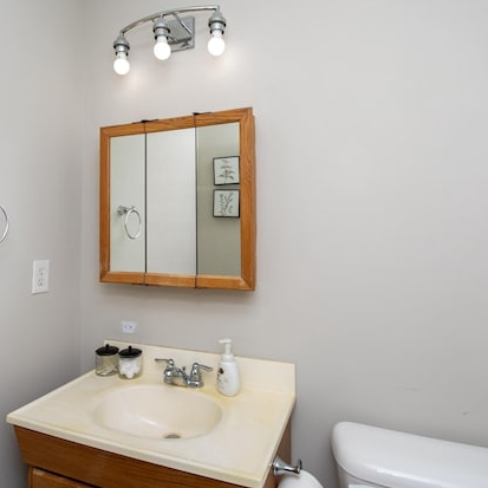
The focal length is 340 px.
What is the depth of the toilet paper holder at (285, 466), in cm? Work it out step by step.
Edges: (271, 466), (302, 466)
Actual size: about 8.2 cm
Size in the image = 302 - 271 = 31 px
Depth = focal length * actual size / size in the image = 340 * 8.2 / 31 = 89.9 cm
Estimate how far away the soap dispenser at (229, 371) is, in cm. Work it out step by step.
Edges: (228, 338), (228, 396)
Actual size: about 20.4 cm
Size in the image = 396 - 338 = 58 px
Depth = focal length * actual size / size in the image = 340 * 20.4 / 58 = 119.6 cm
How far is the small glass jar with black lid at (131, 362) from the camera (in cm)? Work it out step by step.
Edges: (130, 345), (130, 379)
Actual size: about 13.4 cm
Size in the image = 379 - 345 = 34 px
Depth = focal length * actual size / size in the image = 340 * 13.4 / 34 = 134.0 cm
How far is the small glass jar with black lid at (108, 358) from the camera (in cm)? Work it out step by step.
Edges: (107, 343), (107, 376)
Actual size: about 13.4 cm
Size in the image = 376 - 343 = 33 px
Depth = focal length * actual size / size in the image = 340 * 13.4 / 33 = 138.1 cm
